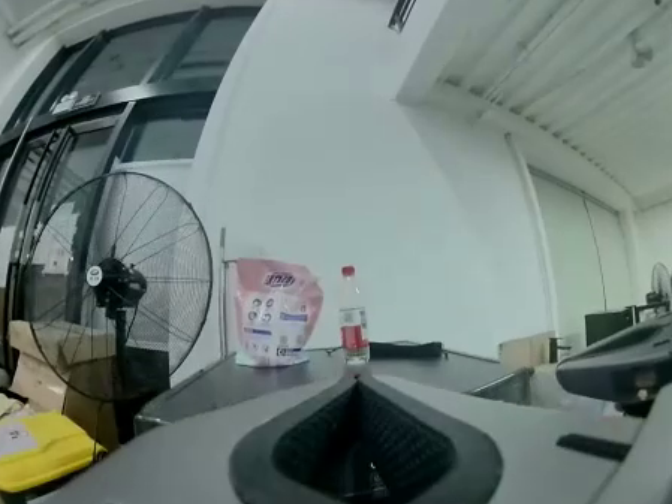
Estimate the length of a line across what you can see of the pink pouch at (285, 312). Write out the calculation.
True size ≈ 20.2 cm
Edges: (235, 312), (319, 312)
Size in pixels = 319 - 235 = 84 px
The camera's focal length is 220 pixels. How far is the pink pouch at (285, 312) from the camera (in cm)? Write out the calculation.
Distance from the camera = focal length × true size / size in pixels = 220 × 20.2 / 84 = 52.9 cm
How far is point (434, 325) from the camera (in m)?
1.10
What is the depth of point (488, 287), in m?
1.25
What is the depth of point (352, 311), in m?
0.50
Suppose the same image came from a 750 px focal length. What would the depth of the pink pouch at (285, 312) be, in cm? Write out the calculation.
Distance from the camera = focal length × true size / size in pixels = 750 × 20.2 / 84 = 180.4 cm
